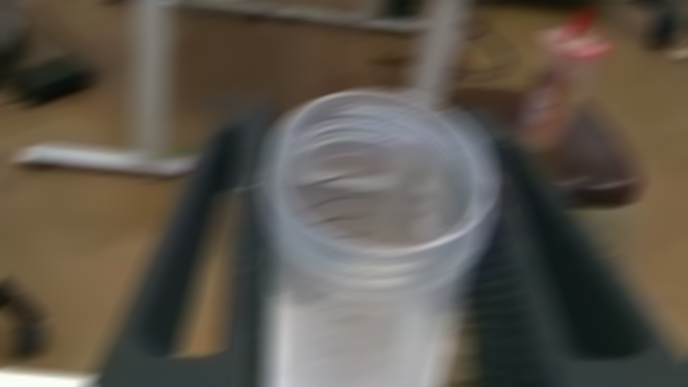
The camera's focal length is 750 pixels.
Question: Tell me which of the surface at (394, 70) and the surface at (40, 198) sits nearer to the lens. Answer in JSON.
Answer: {"result": "surface at (40, 198)"}

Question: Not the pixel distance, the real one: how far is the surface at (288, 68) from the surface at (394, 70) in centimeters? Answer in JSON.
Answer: {"result_cm": 34}

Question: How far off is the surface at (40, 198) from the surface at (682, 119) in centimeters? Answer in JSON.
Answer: {"result_cm": 186}

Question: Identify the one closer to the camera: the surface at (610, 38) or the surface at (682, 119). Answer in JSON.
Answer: {"result": "surface at (682, 119)"}

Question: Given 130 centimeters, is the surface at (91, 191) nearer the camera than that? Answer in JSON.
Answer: {"result": false}

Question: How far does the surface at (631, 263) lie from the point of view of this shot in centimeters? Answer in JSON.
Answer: {"result_cm": 174}

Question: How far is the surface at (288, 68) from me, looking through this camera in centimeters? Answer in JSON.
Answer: {"result_cm": 226}

